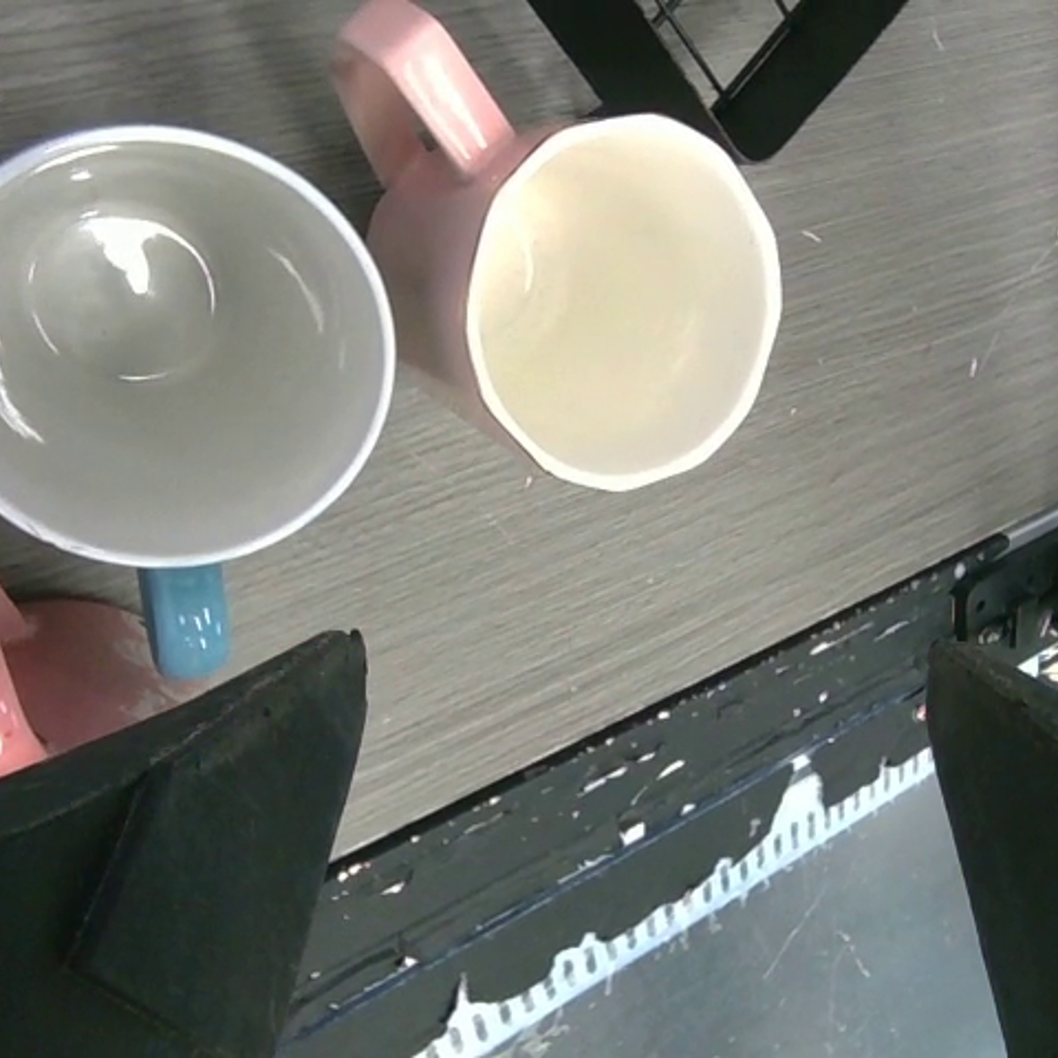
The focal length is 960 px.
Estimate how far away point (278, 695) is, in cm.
11.5
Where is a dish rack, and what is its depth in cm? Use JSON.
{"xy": [655, 60], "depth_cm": 24.2}
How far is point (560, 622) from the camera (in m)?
0.371
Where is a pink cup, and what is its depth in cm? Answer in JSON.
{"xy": [571, 241], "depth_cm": 28.4}
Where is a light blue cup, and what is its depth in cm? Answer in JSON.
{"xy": [148, 318], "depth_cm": 25.5}
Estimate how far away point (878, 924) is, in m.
0.563
